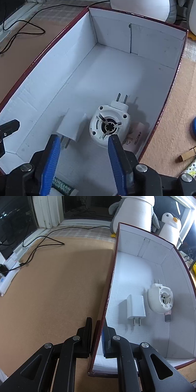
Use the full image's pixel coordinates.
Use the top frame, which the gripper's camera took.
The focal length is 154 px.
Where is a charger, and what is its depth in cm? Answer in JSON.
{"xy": [69, 128], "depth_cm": 24.0}
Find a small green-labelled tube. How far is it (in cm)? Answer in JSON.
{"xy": [63, 188], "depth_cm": 20.8}
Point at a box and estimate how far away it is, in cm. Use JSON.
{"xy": [152, 36], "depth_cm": 23.8}
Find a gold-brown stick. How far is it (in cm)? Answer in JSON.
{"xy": [193, 152], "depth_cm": 18.5}
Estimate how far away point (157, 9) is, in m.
0.28
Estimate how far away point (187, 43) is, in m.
0.30
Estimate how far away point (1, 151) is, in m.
0.16
